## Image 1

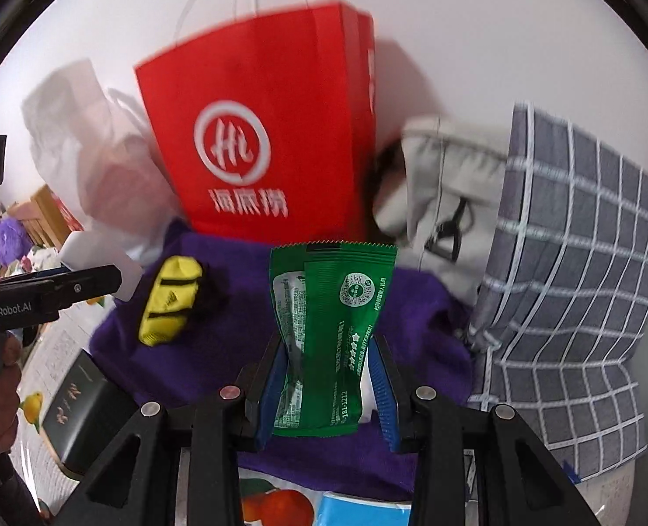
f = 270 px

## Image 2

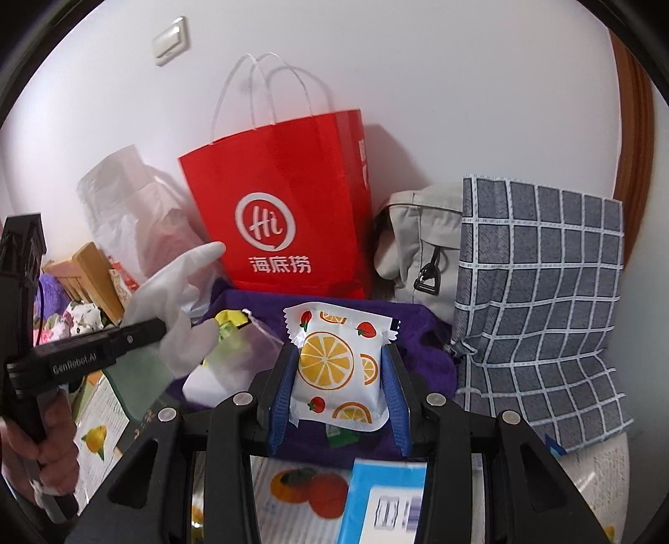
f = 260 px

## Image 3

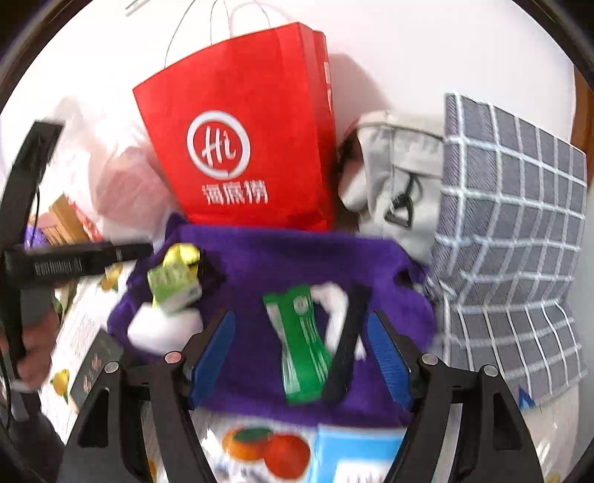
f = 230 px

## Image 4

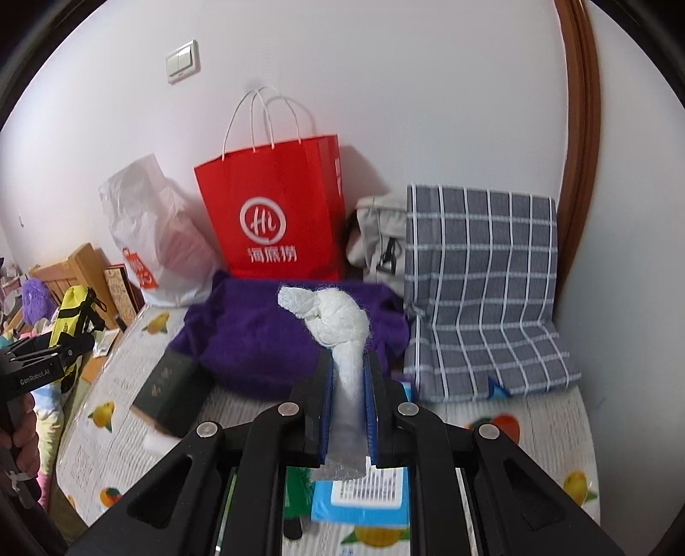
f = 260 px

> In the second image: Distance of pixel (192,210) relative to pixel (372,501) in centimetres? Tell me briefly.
The distance from pixel (372,501) to pixel (192,210) is 56.3cm.
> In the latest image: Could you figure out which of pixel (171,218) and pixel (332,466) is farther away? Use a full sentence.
Out of pixel (171,218) and pixel (332,466), the one further from the camera is pixel (171,218).
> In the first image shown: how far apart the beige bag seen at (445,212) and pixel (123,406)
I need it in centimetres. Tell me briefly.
Straight-line distance, the beige bag seen at (445,212) to pixel (123,406): 34.8cm.
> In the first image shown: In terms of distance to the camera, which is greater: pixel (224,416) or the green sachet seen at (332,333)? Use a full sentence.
Of pixel (224,416) and the green sachet seen at (332,333), the more remote from the camera is the green sachet seen at (332,333).
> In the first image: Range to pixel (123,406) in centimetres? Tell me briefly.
Looking through the camera, pixel (123,406) is about 16.9cm away.
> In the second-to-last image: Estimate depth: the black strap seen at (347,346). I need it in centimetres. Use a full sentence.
The black strap seen at (347,346) appears at a camera distance of 20.4cm.
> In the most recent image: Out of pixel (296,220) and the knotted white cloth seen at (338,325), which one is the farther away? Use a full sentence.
Between pixel (296,220) and the knotted white cloth seen at (338,325), the more distant from the lens is pixel (296,220).
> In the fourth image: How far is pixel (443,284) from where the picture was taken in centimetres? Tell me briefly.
The range from the camera to pixel (443,284) is 35.9cm.
